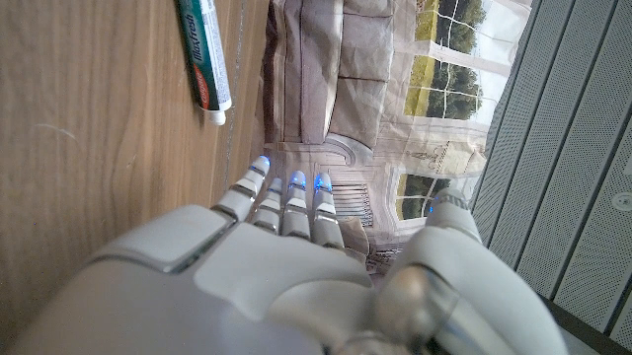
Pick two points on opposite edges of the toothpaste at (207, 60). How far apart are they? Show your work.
Real span ≈ 3.5 cm
Opposite edges: (188, 64), (223, 58)
Span in the image = √((223 - 188)² + (64 - 58)²) = 36 px
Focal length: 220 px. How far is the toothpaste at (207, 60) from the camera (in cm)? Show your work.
Depth = focal length · real span / span in the image = 220 · 3.5 / 36 = 21.4 cm
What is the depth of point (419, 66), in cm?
62.6
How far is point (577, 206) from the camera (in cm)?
107.1
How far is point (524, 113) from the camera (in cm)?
135.9
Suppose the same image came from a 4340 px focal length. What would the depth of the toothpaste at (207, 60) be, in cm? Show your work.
Depth = focal length · real span / span in the image = 4340 · 3.5 / 36 = 421.9 cm
